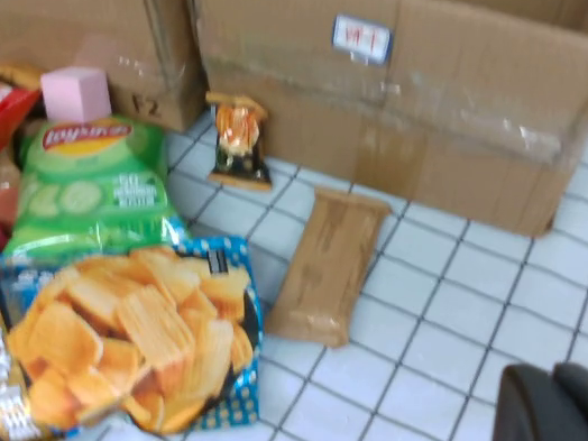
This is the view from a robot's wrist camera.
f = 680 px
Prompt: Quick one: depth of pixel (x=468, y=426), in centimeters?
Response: 43.8 centimeters

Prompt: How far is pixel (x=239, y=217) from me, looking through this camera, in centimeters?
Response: 54.0 centimeters

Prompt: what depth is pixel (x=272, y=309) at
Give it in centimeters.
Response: 47.7 centimeters

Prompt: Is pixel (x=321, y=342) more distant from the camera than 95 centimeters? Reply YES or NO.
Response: NO

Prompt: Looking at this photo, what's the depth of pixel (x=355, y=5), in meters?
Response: 0.419 meters

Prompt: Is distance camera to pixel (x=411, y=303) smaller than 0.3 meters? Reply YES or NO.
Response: NO

